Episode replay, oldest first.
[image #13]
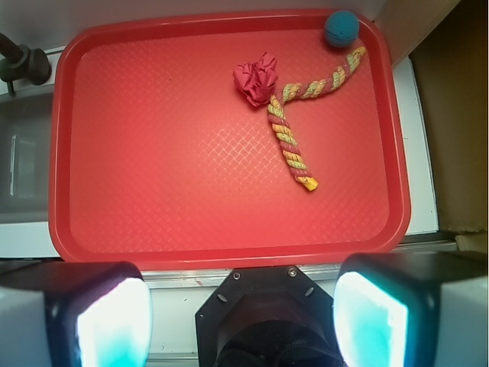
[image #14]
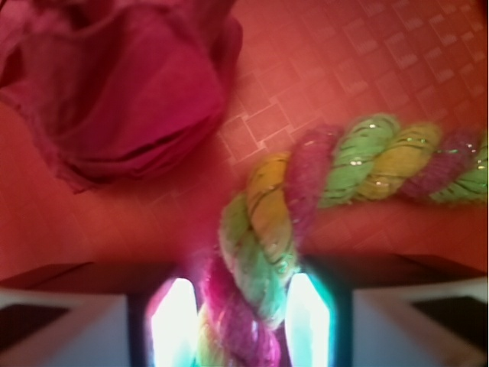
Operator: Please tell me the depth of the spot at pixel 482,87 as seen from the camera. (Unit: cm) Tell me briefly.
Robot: 7.9 cm from the camera.
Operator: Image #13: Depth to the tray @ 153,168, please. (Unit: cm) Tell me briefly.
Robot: Around 29.3 cm.
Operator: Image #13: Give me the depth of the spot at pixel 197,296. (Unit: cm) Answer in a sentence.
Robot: That's 27.9 cm.
